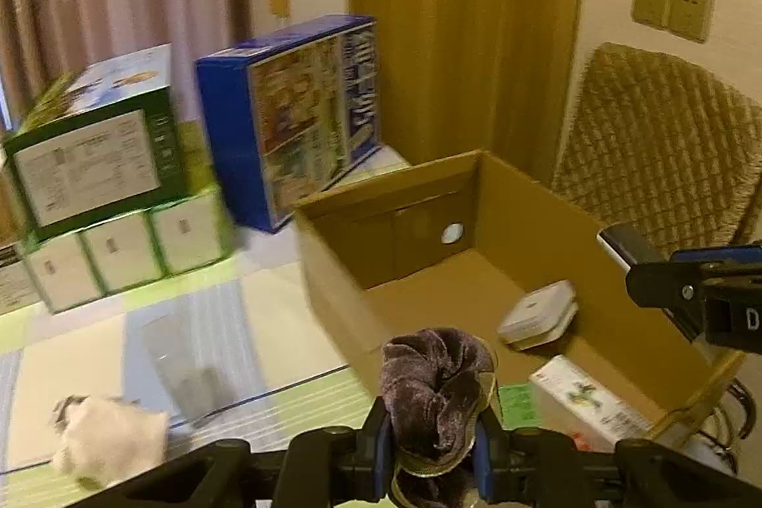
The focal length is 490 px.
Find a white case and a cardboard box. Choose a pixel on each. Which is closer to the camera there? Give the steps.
White case: at (540, 314), depth ≈ 42.9 cm
Cardboard box: at (343, 273), depth ≈ 34.7 cm
Depths: 34.7 < 42.9
Closer to the camera: cardboard box
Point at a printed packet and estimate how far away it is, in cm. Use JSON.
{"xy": [586, 396], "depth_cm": 39.3}
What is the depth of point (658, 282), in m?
0.186
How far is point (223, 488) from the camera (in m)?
0.076
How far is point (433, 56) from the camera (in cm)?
79.8
